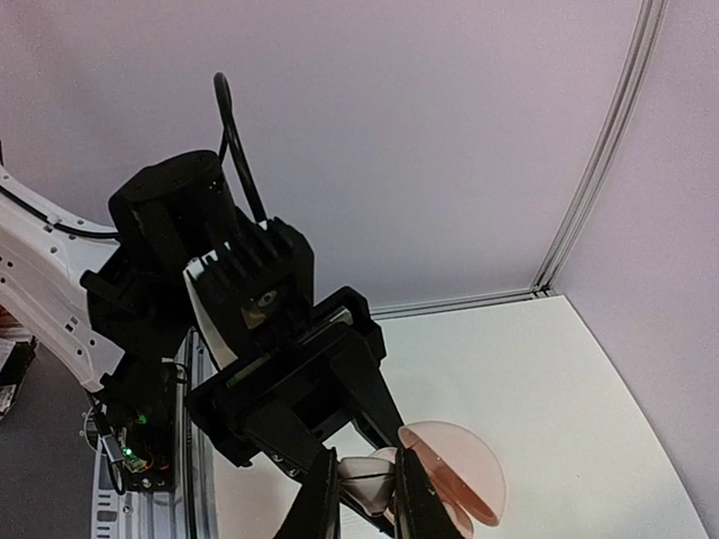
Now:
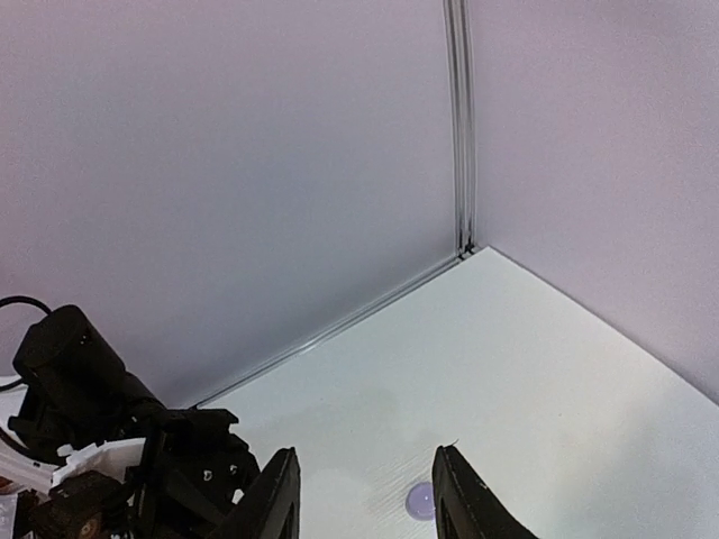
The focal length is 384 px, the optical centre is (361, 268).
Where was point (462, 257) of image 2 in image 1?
[536, 295]
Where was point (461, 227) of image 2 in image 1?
[547, 267]
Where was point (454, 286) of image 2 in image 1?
[521, 319]
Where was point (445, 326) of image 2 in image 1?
[503, 352]
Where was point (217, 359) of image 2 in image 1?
hidden
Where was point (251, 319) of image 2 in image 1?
[328, 268]
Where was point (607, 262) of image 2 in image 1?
[665, 359]
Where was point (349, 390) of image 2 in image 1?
[398, 374]
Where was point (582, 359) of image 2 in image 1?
[608, 435]
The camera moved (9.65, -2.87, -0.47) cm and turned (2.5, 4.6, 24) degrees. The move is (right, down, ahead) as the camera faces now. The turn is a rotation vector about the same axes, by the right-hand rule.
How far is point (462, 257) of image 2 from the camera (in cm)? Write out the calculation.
Same point in image 1: (536, 295)
Lens distortion: too large to triangulate
Estimated depth ≈ 84.2 cm
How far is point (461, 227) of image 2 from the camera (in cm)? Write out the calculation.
Same point in image 1: (547, 267)
Lens distortion: too large to triangulate
Estimated depth ≈ 82.1 cm
